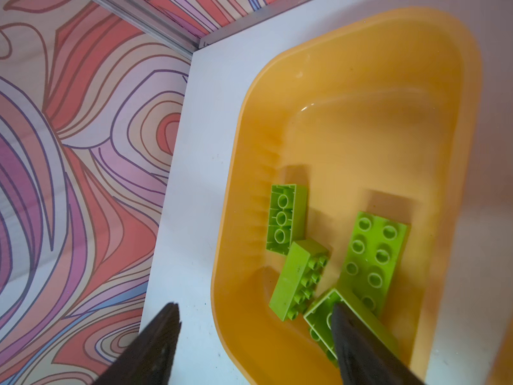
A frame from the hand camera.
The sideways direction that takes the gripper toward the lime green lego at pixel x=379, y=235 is right.
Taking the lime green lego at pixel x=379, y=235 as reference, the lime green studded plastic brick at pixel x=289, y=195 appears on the left side in the photo.
